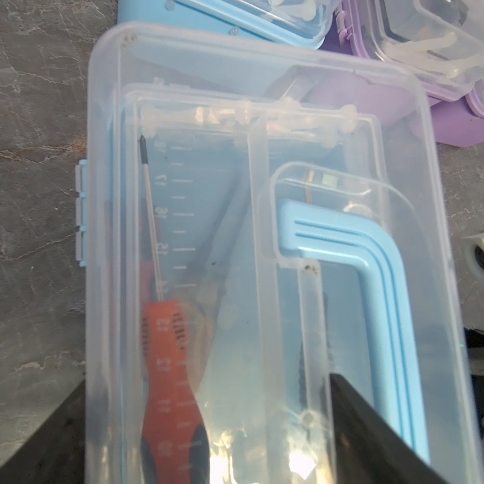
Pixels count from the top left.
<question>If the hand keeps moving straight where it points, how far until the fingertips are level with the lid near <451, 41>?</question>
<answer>Along the tool axis, the lid near <451, 41> sits beyond the tool tip by 21.0 centimetres.</answer>
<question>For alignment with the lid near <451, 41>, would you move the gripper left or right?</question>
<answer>With respect to the fingers, the lid near <451, 41> is located on the right.</answer>
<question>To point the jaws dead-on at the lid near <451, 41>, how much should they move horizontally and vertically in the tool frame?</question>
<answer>The alignment correction needed for the lid near <451, 41> in the gripper frame is 20.8 centimetres right and 12.4 centimetres up.</answer>
